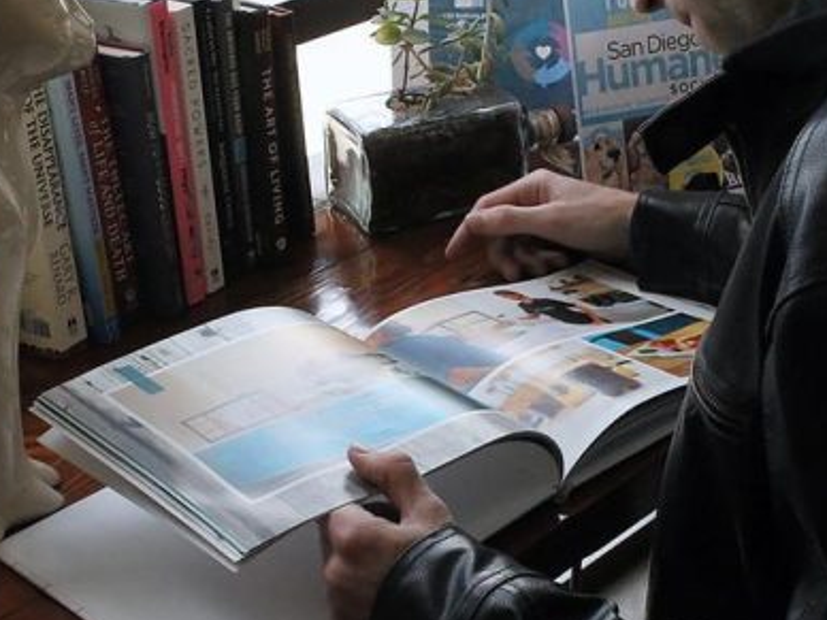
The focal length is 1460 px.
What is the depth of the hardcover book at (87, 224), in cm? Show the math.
Edges: (60, 75), (106, 342)
Actual size ~ 21.5 cm
Apparent size = sqrt((106 - 60)**2 + (342 - 75)**2) = 271 px
Depth = focal length * actual size / apparent size = 1460 * 21.5 / 271 = 115.8 cm
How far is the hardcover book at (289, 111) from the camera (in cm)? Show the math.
Edges: (279, 7), (303, 243)
Actual size ~ 21.1 cm
Apparent size = sqrt((303 - 279)**2 + (243 - 7)**2) = 237 px
Depth = focal length * actual size / apparent size = 1460 * 21.1 / 237 = 130.0 cm
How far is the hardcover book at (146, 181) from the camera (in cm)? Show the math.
Edges: (120, 48), (168, 315)
Actual size ~ 22.0 cm
Apparent size = sqrt((168 - 120)**2 + (315 - 48)**2) = 271 px
Depth = focal length * actual size / apparent size = 1460 * 22.0 / 271 = 118.5 cm
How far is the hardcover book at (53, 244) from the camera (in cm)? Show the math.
Edges: (44, 86), (44, 352)
Actual size ~ 20.9 cm
Apparent size = 352 - 86 = 266 px
Depth = focal length * actual size / apparent size = 1460 * 20.9 / 266 = 114.7 cm
